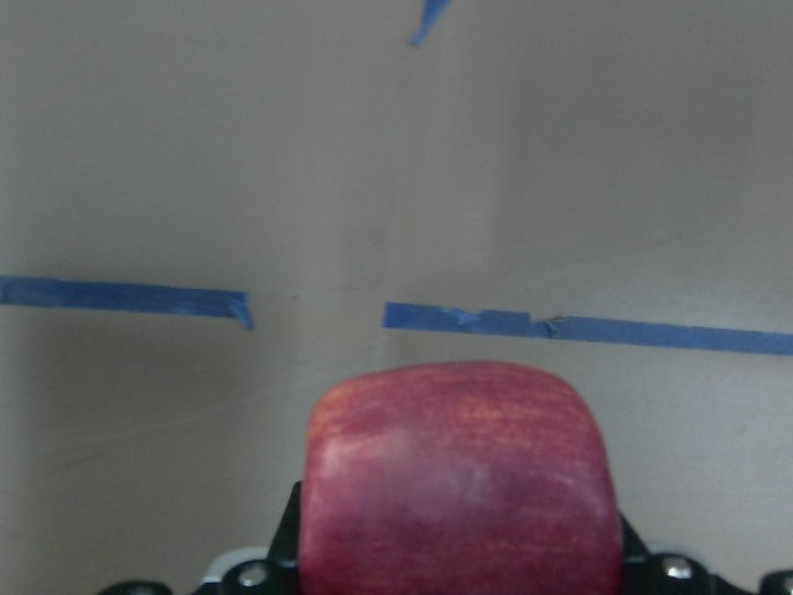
[request] Give the two-axis move, ignoring depth, that centers the gripper on the red apple located at (459, 480).
[1] 0.001 meters right and 0.021 meters down
[2] 0.001 meters right and 0.021 meters up
[reply] 2
